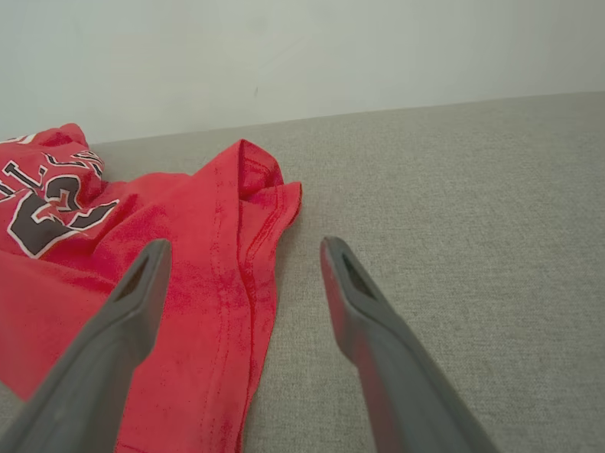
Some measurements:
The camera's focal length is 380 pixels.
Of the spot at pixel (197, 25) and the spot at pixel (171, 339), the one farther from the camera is the spot at pixel (197, 25).
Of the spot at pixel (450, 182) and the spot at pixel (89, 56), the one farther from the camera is the spot at pixel (89, 56).
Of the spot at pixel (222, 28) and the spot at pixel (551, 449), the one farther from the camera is the spot at pixel (222, 28).
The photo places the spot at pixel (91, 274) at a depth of 8.2 inches.
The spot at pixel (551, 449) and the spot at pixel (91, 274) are 9.3 inches apart.
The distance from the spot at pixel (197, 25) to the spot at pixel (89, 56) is 7.6 inches.
